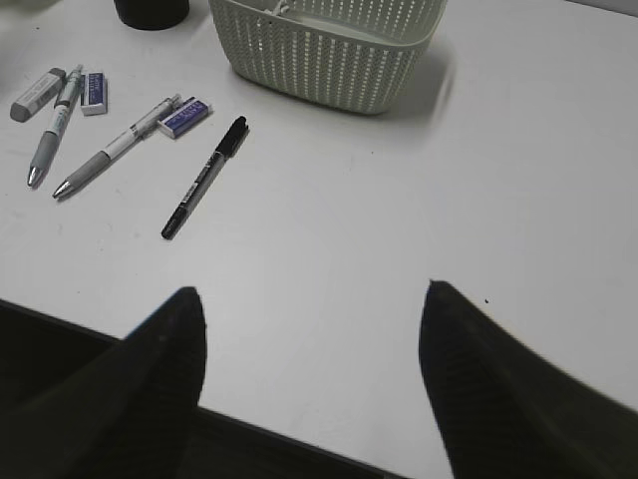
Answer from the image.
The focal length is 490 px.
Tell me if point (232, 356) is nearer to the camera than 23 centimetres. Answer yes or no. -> No
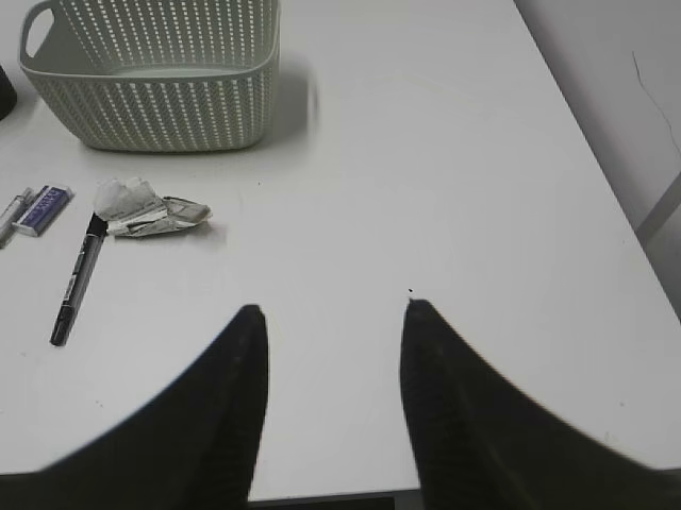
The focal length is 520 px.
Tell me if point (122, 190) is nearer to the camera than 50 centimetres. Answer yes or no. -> Yes
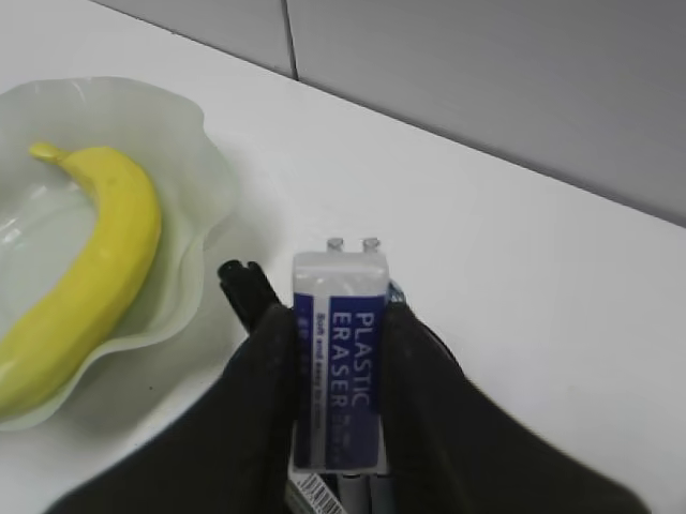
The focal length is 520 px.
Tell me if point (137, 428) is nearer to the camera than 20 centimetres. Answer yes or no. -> No
